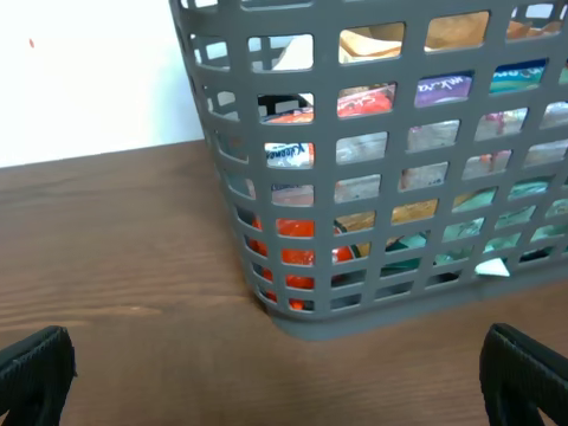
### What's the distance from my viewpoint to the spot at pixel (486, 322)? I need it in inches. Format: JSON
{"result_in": 11.8}

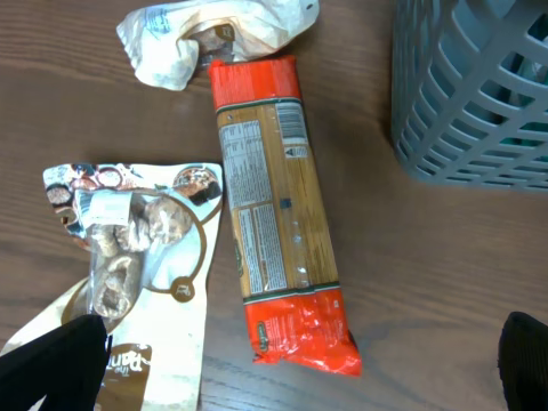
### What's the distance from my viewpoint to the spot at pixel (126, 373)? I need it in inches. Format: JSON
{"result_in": 12.5}

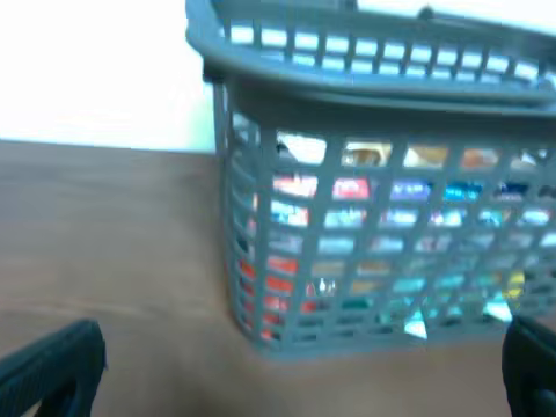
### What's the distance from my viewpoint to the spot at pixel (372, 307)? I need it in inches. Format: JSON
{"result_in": 11.9}

